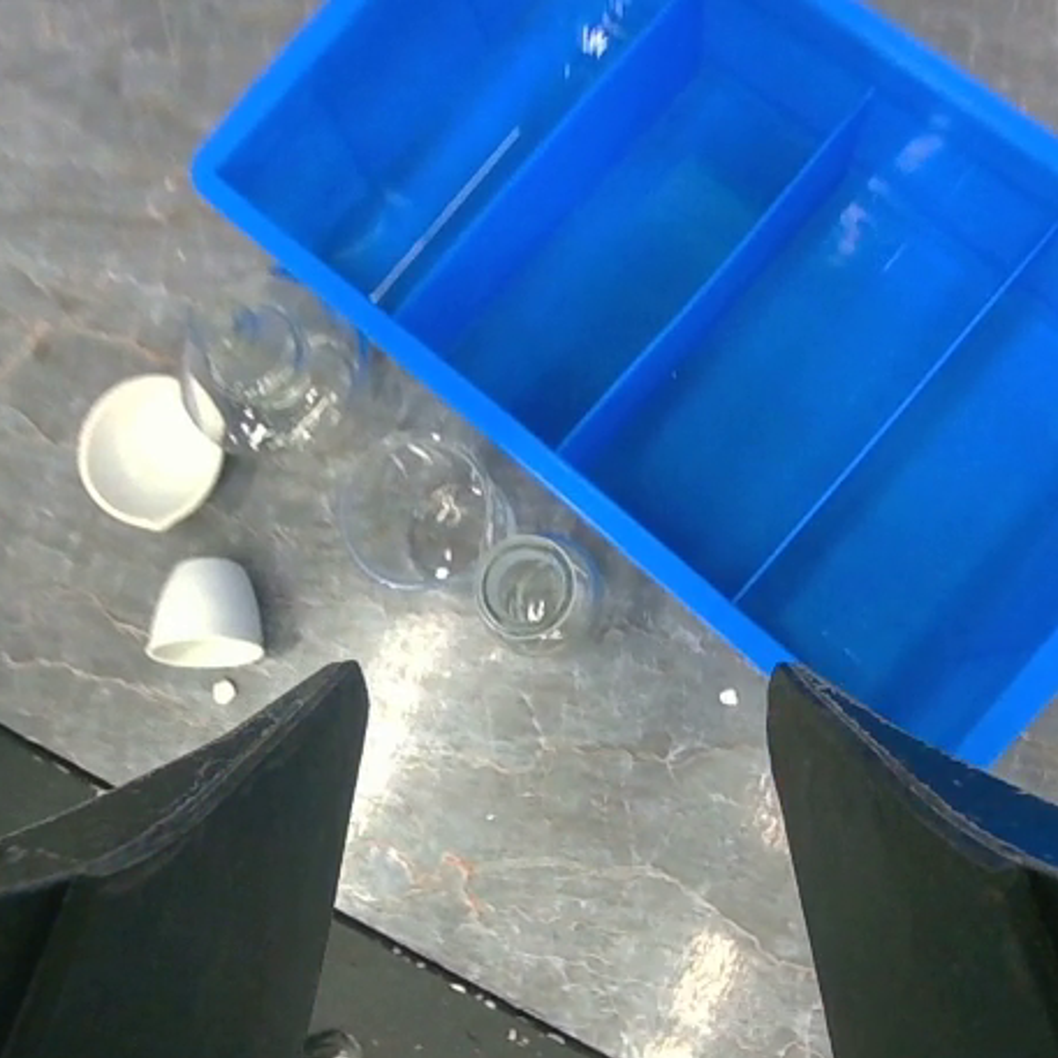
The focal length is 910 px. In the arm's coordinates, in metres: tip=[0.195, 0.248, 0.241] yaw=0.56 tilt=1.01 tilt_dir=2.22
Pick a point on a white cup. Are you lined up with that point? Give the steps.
White cup: at (207, 612)
Where the gripper would land if lowered vertically: (643, 687)
Gap right in the picture ~ -0.170 m
Gap up in the picture ~ 0.030 m
Picture right, in the arm's axes = (cos(yaw), sin(yaw)) = (cos(0.56), sin(0.56)) = (0.847, 0.531)
Picture up, in the arm's axes = (-sin(yaw), cos(yaw)) = (-0.531, 0.847)
Move = gap right * picture right + gap up * picture up = -0.170 * (0.847, 0.531) + 0.030 * (-0.531, 0.847) = (-0.160, -0.065) m
Target = tip + move = (0.195, 0.248) + (-0.160, -0.065) = (0.035, 0.183) m
Length of the move = sqrt((-0.160)**2 + (-0.065)**2) = 0.173 m
Lined up (within 0.02 m)? 0.173 >= 0.02, so no
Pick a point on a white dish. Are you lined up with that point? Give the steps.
White dish: at (149, 452)
Where the gripper would land if lowered vertically: (643, 687)
Gap right in the picture ~ -0.211 m
Gap up in the picture ~ 0.102 m
Picture right, in the arm's axes = (cos(yaw), sin(yaw)) = (cos(0.56), sin(0.56)) = (0.847, 0.531)
Picture up, in the arm's axes = (-sin(yaw), cos(yaw)) = (-0.531, 0.847)
Move = gap right * picture right + gap up * picture up = -0.211 * (0.847, 0.531) + 0.102 * (-0.531, 0.847) = (-0.233, -0.026) m
Target = tip + move = (0.195, 0.248) + (-0.233, -0.026) = (-0.038, 0.222) m
Length of the move = sqrt((-0.233)**2 + (-0.026)**2) = 0.234 m
Lined up (within 0.02 m)? 0.234 >= 0.02, so no
